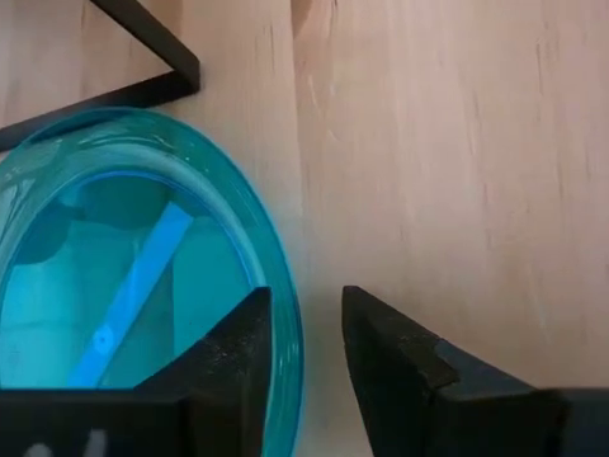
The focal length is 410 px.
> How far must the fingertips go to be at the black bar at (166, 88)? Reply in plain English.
The separation between the fingertips and the black bar at (166, 88) measures 94 mm.
